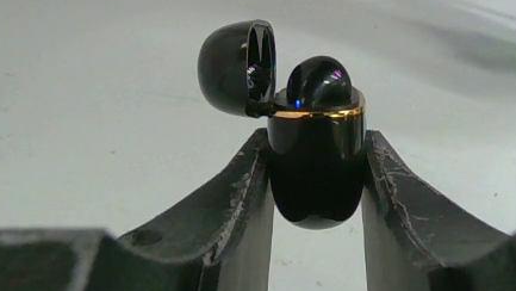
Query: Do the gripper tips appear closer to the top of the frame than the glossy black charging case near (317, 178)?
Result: Yes
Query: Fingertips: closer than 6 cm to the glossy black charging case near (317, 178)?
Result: Yes
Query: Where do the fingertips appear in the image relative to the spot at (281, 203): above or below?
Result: Above
